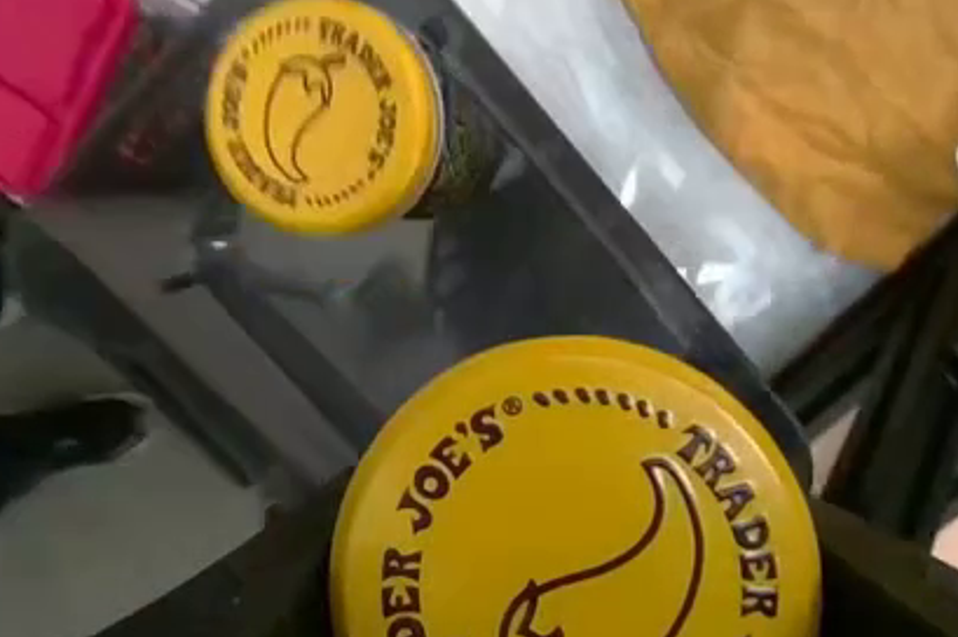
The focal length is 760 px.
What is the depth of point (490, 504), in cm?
7.6
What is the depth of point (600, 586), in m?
0.07
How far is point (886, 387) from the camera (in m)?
0.22
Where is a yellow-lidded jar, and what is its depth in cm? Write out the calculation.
Pixel: (577, 551)
Edge pixels: (333, 560), (818, 560)
Size in the image = 818 - 333 = 485 px
Actual size ≈ 4.7 cm
Depth = focal length × actual size / size in the image = 760 × 4.7 / 485 = 7.4 cm
